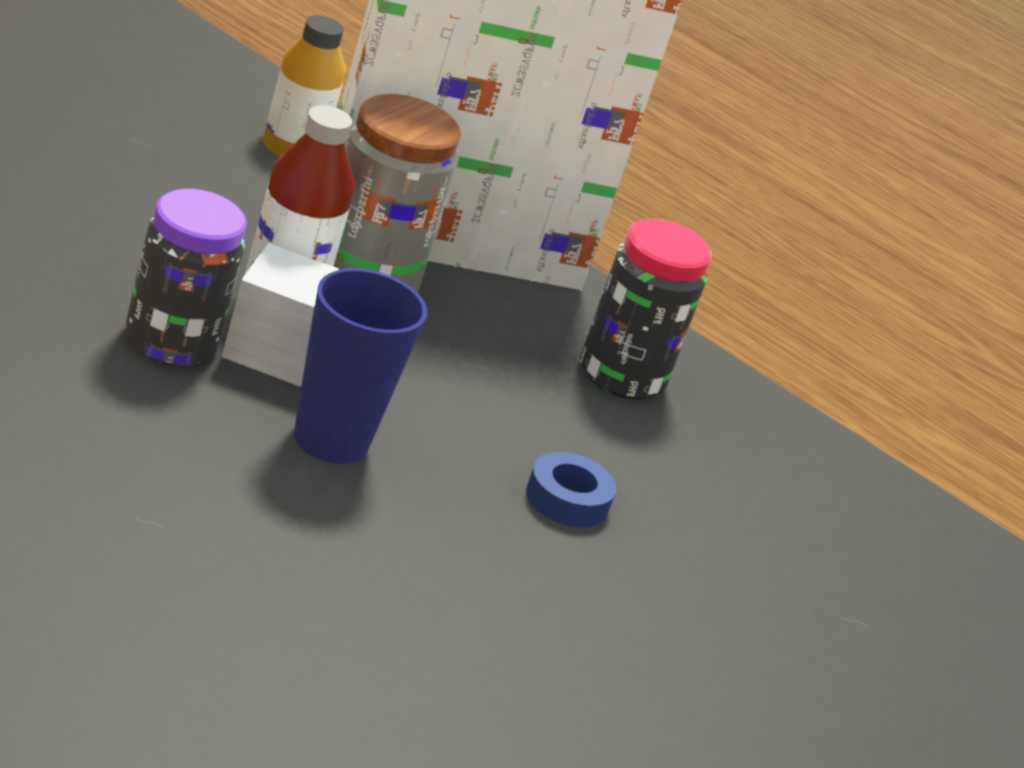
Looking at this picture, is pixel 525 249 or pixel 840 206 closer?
pixel 525 249

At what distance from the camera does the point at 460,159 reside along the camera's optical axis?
1.891 m

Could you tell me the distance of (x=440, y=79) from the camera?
6.077 feet

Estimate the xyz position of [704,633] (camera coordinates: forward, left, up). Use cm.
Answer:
(164.8, -12.4, -16.0)

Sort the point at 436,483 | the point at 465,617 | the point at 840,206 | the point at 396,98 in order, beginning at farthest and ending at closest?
the point at 840,206
the point at 396,98
the point at 436,483
the point at 465,617

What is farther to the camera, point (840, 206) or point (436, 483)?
point (840, 206)

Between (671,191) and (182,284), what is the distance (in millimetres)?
2309

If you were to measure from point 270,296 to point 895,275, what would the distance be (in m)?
2.319

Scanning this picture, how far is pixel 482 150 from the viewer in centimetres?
188.9

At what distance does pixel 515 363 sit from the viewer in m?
1.854

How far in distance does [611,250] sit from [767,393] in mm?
1826

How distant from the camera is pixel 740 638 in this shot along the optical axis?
1.655 metres

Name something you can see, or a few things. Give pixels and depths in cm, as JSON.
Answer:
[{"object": "bottle", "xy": [309, 191], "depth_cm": 174.7}]

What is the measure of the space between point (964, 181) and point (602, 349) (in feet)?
8.326

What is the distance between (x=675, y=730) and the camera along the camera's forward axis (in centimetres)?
155.9

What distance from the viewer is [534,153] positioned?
74.58 inches

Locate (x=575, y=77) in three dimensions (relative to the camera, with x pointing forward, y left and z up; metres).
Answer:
(1.862, -0.046, 0.222)

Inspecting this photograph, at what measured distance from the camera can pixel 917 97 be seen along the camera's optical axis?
14.748 feet
